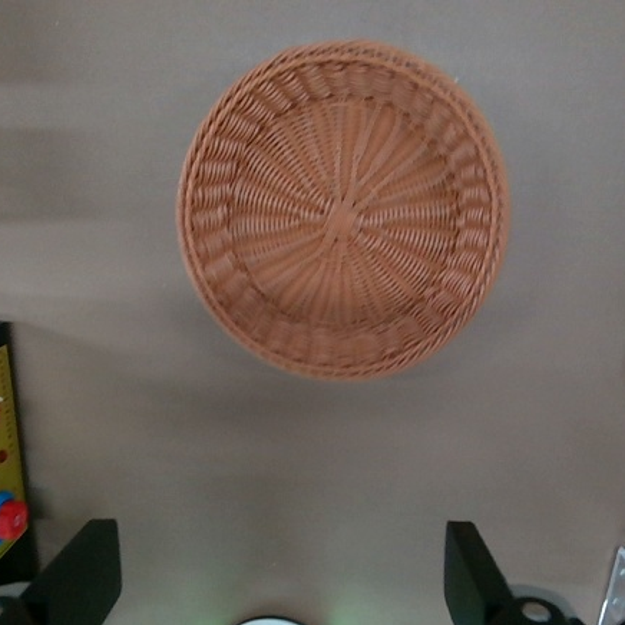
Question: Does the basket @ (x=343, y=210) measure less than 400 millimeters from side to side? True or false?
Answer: true

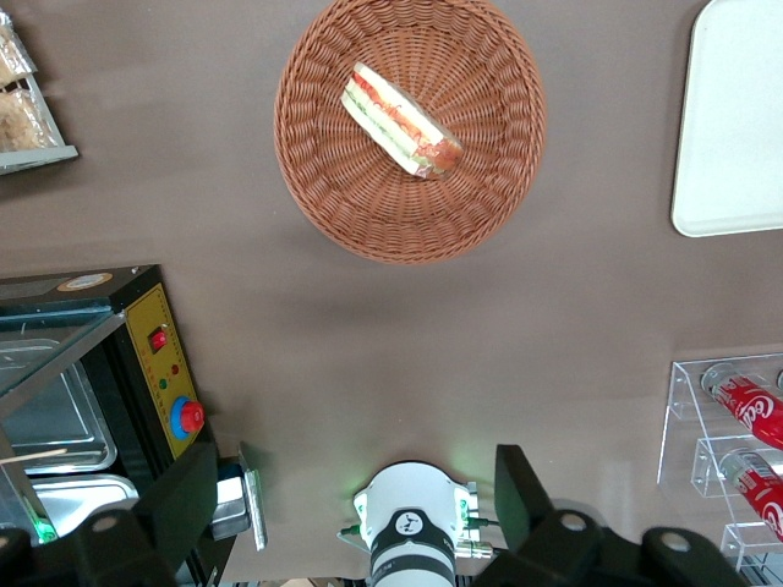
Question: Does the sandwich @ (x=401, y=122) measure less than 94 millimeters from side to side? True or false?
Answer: true

